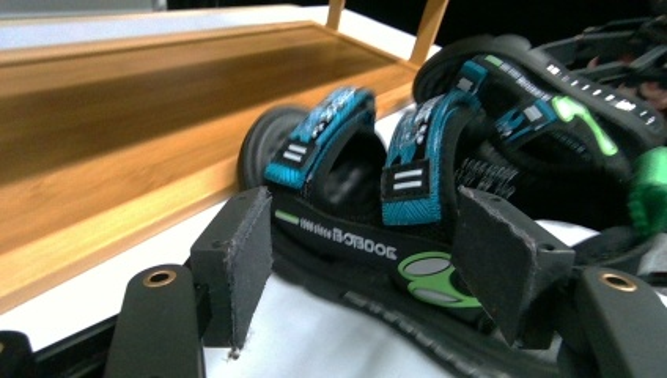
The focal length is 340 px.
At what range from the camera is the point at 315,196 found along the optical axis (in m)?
0.17

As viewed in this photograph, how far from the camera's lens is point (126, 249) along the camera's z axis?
0.16m

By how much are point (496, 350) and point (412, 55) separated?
35.8 centimetres

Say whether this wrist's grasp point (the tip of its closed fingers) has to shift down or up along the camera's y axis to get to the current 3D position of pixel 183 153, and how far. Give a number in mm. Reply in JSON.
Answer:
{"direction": "up", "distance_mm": 30}

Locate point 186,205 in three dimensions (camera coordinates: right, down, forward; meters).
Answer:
(-0.076, 0.008, 0.177)

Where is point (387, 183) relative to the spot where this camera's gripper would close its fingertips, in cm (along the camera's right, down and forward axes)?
(1.6, -1.0, 5.1)

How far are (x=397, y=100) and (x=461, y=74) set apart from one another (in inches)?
3.04

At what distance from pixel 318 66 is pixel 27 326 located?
320mm

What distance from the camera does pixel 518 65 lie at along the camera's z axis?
0.845 feet

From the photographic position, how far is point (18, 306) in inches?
5.17

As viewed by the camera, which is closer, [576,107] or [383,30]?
[576,107]

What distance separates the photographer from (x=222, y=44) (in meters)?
0.37

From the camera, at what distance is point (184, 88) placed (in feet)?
0.91

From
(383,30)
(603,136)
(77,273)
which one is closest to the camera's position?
(77,273)

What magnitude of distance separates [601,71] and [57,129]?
423mm

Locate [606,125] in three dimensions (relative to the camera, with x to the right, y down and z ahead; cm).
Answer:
(19.2, -4.5, 23.8)

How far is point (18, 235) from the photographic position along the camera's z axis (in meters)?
0.15

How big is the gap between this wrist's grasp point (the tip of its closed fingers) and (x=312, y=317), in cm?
6.7

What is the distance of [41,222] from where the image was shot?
15.5cm

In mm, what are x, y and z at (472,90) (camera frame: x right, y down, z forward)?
(107, -76, 261)

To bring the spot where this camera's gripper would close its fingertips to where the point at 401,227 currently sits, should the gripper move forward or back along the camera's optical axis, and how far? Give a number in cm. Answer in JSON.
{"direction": "forward", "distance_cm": 4.8}

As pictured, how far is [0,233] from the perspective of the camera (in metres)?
0.15

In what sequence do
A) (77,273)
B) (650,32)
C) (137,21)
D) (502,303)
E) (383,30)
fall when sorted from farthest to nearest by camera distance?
1. (383,30)
2. (137,21)
3. (650,32)
4. (77,273)
5. (502,303)

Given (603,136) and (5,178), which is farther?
(603,136)

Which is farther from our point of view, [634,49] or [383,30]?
[383,30]

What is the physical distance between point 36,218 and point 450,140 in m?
0.20

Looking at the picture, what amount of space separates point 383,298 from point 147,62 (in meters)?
0.29
